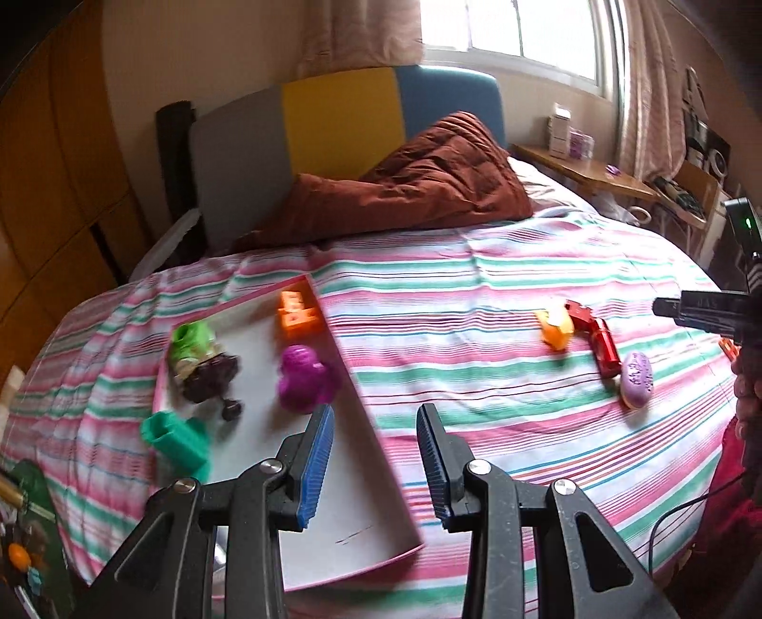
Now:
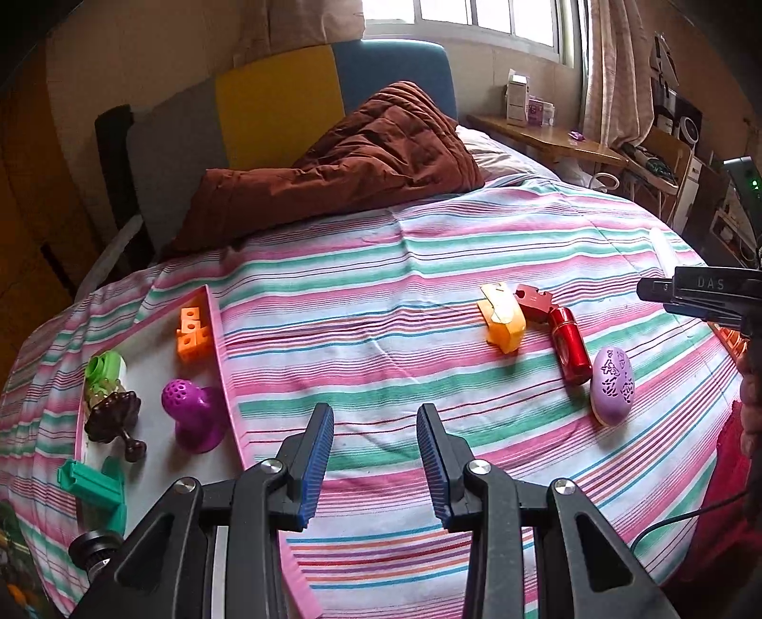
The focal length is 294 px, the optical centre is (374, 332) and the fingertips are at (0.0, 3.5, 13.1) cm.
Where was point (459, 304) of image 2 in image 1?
[520, 312]
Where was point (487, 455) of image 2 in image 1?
[546, 421]
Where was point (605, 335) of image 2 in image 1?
[631, 345]
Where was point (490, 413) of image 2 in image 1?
[547, 391]
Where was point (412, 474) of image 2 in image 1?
[495, 431]
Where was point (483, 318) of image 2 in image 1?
[540, 323]
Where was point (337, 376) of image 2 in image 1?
[431, 356]
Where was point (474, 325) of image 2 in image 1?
[532, 328]
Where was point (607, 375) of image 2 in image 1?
[633, 370]
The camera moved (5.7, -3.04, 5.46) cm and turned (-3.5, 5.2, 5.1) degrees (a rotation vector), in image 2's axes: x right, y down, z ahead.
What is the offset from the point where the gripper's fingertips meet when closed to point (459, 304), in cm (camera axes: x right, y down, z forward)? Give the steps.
Same point in image 1: (520, 312)
Lens distortion: too large to triangulate
Depth ≈ 25.9 cm
Right of the camera ≈ 7.7 cm
Down from the camera ≈ -2.5 cm
From the fingertips = (right, down, depth) − fingertips = (7.7, -2.5, 25.9) − (0.0, 3.5, 13.1) = (7.7, -6.0, 12.8) cm
Would closing now pinch that exact spot? no
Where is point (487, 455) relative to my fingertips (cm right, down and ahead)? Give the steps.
Same point in image 1: (546, 421)
Lens distortion: large, but it mostly cancels out here
Corrected for the turn = (546, 421) rotated by (3.5, -5.2, -5.1) degrees = (516, 385)
Shift in y = 385 − 455 = -70 px
Pixels from centre = 385 − 332 = 53 px
Depth = (focal length × move down − pixels from centre × move ahead) ÷ shift = (294 × (-3.04) − 53 × 5.46) ÷ (-70) = (-893.76 − 289.38) ÷ (-70) = -1183.14 ÷ (-70) = 16.9 cm
Right of the camera ≈ 7.3 cm
Down from the camera ≈ 8.0 cm
From the fingertips = (right, down, depth) − fingertips = (7.3, 8.0, 16.9) − (0.0, 3.5, 13.1) = (7.3, 4.5, 3.8) cm
Would closing now pinch that exact spot? no
